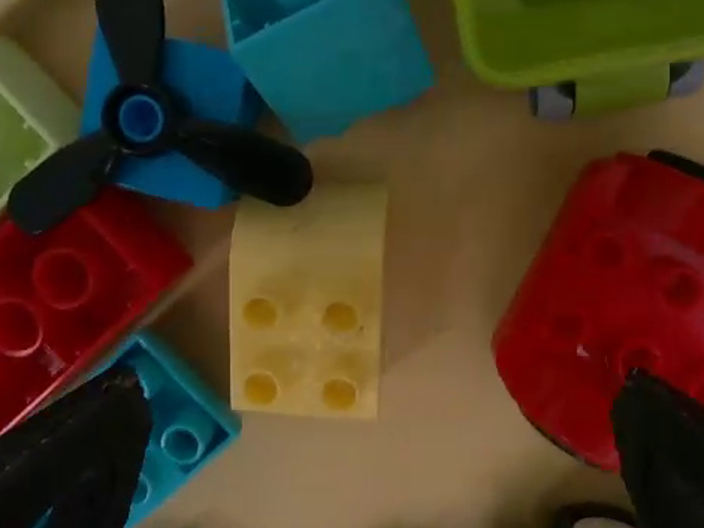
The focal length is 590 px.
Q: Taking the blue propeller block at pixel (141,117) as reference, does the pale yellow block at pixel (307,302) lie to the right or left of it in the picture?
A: right
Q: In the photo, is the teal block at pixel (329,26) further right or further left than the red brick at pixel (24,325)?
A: right
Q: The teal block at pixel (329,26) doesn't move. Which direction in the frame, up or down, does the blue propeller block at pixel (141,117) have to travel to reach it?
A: up
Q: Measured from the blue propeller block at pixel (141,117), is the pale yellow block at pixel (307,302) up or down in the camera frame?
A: down
